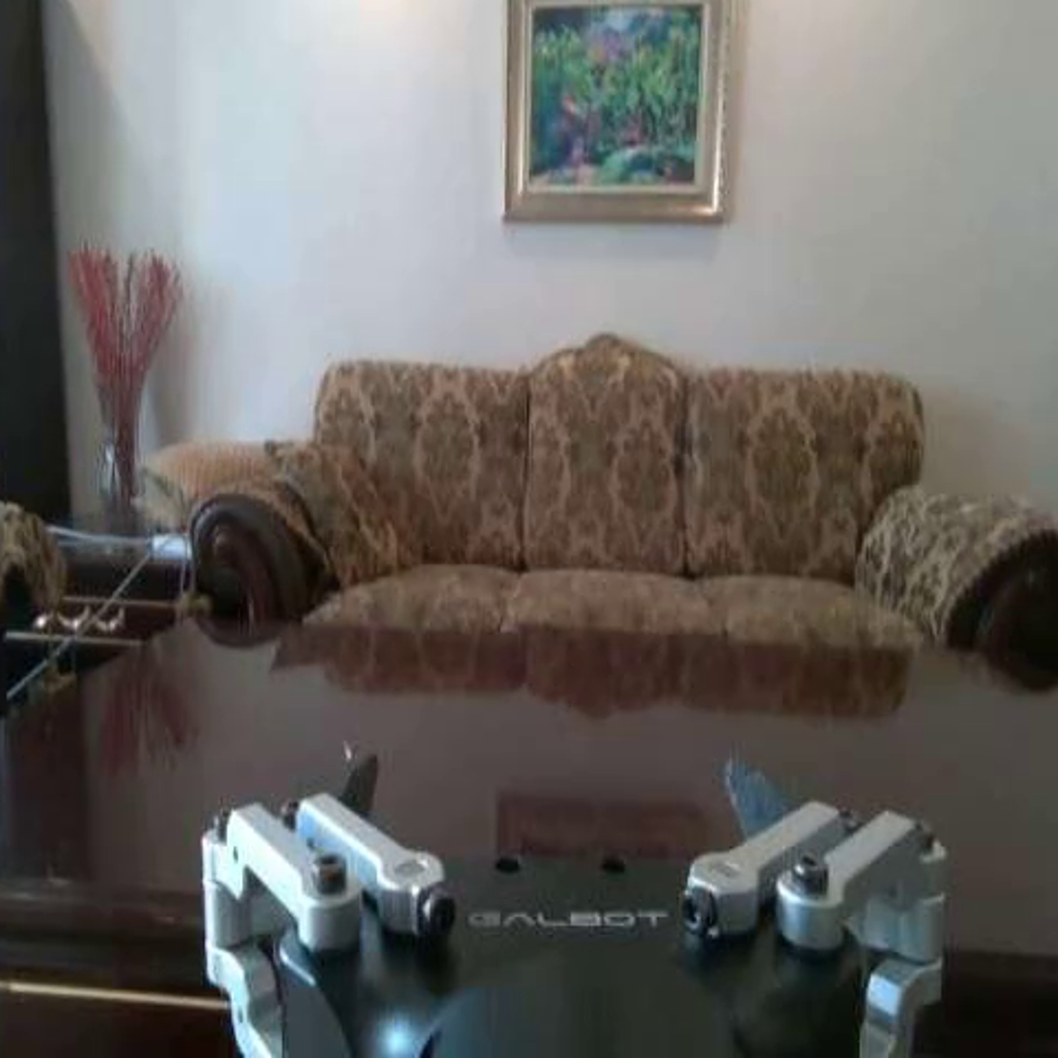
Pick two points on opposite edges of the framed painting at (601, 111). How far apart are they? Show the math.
Physical size ≈ 79.4 cm
Edges: (508, 111), (726, 111)
Size in pixels = 726 − 508 = 218 px
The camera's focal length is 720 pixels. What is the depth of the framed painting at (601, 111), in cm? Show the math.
Distance from the camera = focal length × physical size / size in pixels = 720 × 79.4 / 218 = 262.2 cm
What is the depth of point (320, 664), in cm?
131.0
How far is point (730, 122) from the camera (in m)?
2.613
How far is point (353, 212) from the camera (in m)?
2.774
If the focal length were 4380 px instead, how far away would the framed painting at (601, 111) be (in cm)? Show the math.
Distance from the camera = focal length × physical size / size in pixels = 4380 × 79.4 / 218 = 1595.3 cm
